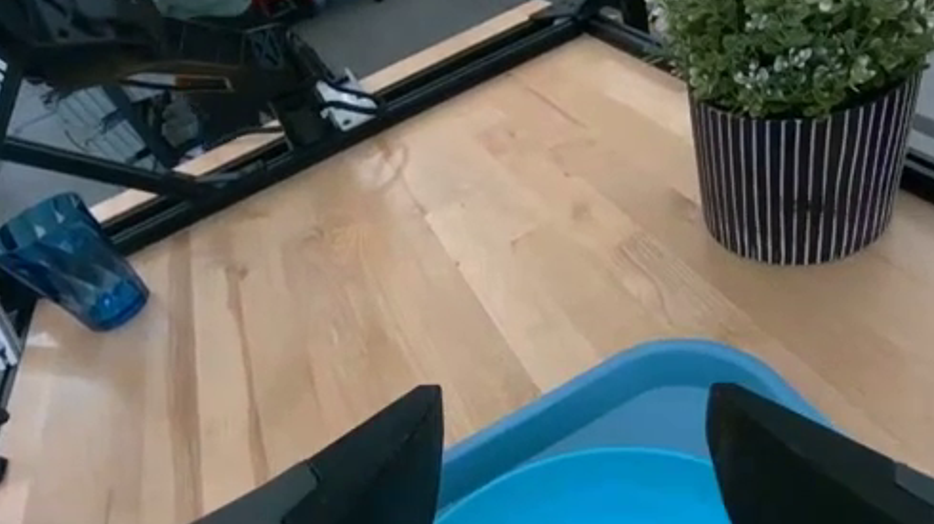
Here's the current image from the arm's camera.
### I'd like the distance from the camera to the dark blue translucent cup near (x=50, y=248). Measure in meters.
Roughly 0.52 meters from the viewpoint.

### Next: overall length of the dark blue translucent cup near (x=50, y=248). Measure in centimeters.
That's around 12 centimeters.

